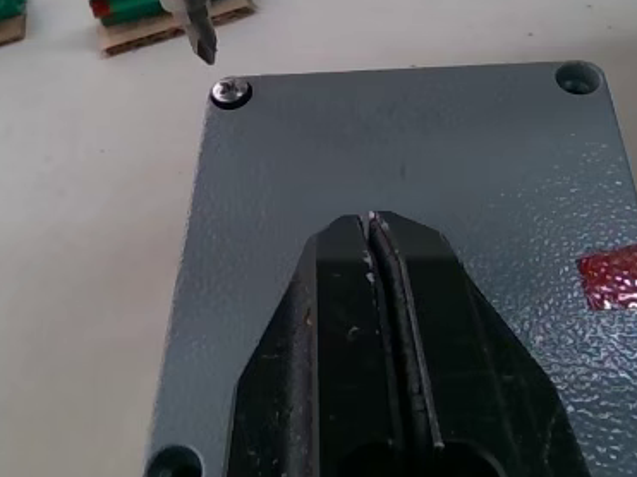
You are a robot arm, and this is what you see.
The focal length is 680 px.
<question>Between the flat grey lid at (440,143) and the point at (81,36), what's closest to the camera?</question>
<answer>flat grey lid at (440,143)</answer>
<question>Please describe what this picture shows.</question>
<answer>A black gripper is positioned above a grey panel with a screw in one corner hole, with a metal tool tip near that screw and a shiny red patch at the right.</answer>
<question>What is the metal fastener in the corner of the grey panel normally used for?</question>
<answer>A screw is normally used to fasten parts together.</answer>
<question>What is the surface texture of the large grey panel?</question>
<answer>Glossy, bumpy hammered texture</answer>
